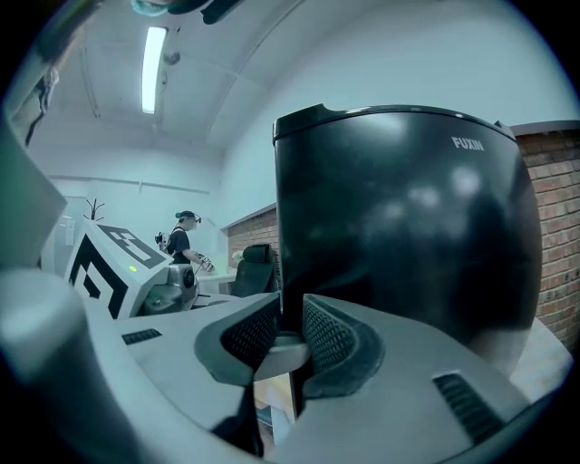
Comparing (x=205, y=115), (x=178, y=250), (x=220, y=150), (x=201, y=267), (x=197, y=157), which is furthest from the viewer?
(x=220, y=150)

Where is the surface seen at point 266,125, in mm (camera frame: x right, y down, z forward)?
(-267, -1138, 1300)

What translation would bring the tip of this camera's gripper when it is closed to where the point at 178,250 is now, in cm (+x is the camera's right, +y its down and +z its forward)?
(-119.5, 18.5, 112.0)

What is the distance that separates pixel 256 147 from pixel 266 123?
0.970 ft

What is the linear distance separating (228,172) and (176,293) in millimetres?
2503

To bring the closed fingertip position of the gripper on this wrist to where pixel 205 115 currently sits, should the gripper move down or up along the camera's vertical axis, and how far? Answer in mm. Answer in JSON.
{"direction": "up", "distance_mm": 1968}

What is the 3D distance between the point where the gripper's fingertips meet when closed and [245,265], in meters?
1.33

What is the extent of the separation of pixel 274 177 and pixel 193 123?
227.5 centimetres

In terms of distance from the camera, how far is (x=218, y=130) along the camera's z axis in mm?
2043

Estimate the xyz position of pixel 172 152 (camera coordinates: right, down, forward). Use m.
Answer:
(-2.294, -1.470, 1.968)

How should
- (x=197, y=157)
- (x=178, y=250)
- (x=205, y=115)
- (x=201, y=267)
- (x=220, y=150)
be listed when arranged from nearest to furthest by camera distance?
1. (x=178, y=250)
2. (x=201, y=267)
3. (x=205, y=115)
4. (x=197, y=157)
5. (x=220, y=150)

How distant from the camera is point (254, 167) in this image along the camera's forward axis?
1.44 meters

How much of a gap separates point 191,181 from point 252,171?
1.63 m

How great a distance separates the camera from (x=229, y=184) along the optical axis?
6.798 feet

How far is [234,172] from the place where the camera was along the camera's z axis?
6.380 feet

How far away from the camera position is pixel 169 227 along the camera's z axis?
1.91 m

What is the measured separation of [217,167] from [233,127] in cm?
88.3

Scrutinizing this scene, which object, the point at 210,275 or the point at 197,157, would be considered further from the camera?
the point at 197,157

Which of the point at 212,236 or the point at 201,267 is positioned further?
the point at 212,236

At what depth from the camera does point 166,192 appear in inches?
74.92

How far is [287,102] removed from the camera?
1045 mm

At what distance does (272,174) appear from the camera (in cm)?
116.3

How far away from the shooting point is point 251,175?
1.48 metres

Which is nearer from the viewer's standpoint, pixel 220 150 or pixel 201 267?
pixel 201 267

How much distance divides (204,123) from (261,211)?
7.239ft

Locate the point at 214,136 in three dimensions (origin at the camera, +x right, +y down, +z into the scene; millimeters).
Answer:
(-1481, -1779, 2159)
